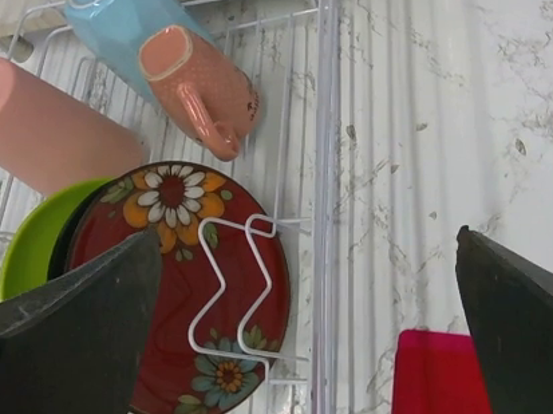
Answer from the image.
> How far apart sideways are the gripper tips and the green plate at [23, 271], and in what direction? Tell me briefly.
6.5 inches to the left, approximately.
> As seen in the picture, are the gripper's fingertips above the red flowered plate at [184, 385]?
Yes.
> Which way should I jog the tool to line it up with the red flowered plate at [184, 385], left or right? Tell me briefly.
left
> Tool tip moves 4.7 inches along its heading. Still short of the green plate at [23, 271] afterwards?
No.
